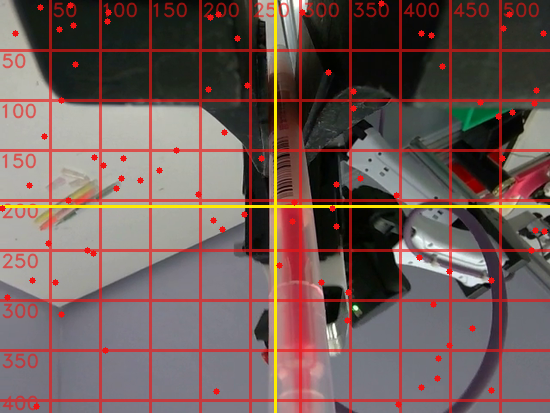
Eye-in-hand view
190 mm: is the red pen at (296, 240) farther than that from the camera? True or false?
false
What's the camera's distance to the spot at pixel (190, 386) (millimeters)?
694
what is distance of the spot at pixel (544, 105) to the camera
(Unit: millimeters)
34
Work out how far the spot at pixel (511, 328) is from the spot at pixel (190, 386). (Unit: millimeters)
638
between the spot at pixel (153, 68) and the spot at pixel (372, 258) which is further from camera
spot at pixel (372, 258)
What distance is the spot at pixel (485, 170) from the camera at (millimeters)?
899
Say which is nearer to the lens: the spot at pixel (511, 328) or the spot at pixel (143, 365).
spot at pixel (511, 328)
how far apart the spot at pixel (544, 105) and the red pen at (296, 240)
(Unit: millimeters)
53
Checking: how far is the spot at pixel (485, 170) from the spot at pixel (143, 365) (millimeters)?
982
